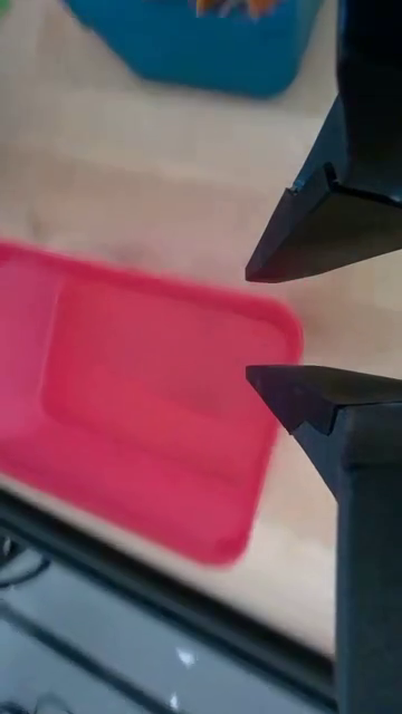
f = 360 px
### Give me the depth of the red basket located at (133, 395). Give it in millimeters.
242 mm

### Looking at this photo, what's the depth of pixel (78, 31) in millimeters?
241 mm

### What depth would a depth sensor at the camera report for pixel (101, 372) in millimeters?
248 mm

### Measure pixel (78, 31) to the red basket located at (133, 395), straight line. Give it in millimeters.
247 mm

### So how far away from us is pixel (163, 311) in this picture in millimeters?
234 mm

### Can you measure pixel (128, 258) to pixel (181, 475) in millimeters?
145 mm

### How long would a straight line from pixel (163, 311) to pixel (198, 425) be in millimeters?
76 mm

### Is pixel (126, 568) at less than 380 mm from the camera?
yes

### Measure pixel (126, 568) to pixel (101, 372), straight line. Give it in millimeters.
132 mm

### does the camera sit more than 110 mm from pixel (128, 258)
yes

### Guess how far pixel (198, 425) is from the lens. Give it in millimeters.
231 mm

